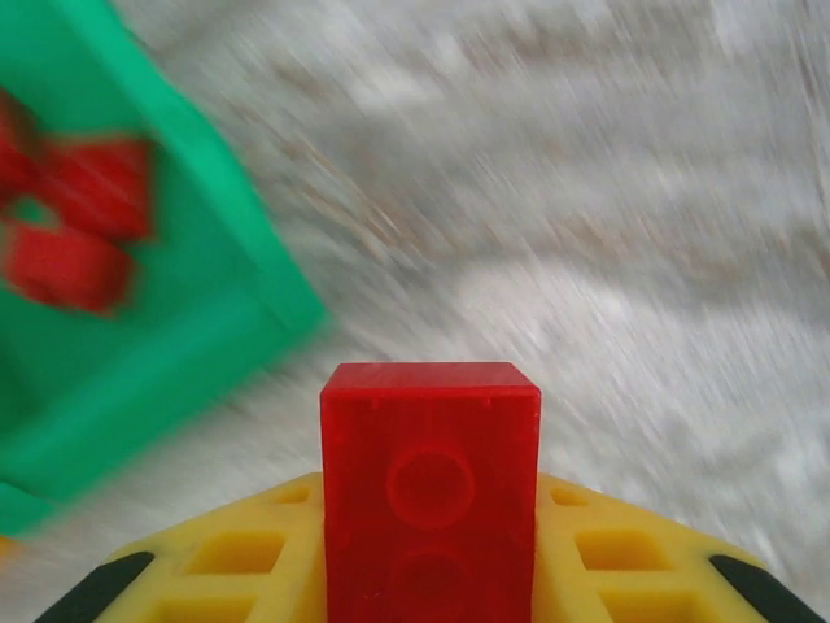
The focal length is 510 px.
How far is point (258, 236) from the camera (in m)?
0.149
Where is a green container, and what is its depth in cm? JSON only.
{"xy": [94, 388], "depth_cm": 15.2}
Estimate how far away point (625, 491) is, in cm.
19.5
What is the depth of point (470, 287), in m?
0.208
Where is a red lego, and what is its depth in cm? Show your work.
Position in the image: (431, 444)
Edge pixels: (324, 493), (534, 493)
Size in pixels = 534 − 324 = 210 px
True size ≈ 2.7 cm
Distance from the camera = focal length × true size / size in pixels = 510 × 2.7 / 210 = 6.6 cm
